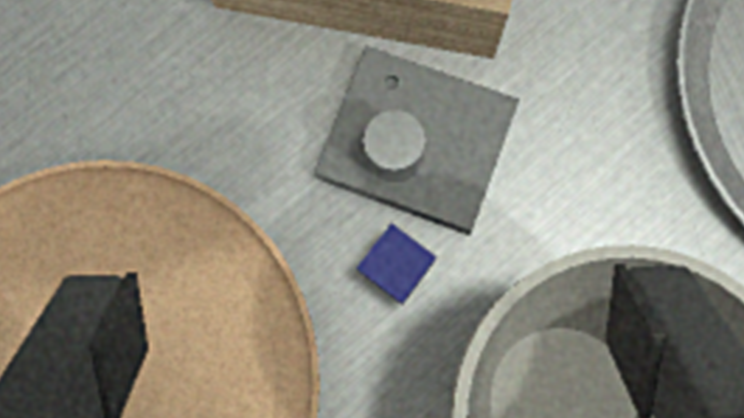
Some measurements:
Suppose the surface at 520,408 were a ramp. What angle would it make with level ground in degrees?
0
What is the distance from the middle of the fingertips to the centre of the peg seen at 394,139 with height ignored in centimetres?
6.4
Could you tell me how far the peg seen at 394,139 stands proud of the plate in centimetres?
2.5
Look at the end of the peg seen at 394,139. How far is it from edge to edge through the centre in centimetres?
2.2
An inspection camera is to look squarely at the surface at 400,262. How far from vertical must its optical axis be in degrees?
0
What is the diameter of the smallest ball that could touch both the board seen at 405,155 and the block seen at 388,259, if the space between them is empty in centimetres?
0.8
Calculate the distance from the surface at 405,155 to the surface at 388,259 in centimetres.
3.9
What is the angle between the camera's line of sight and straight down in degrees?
10
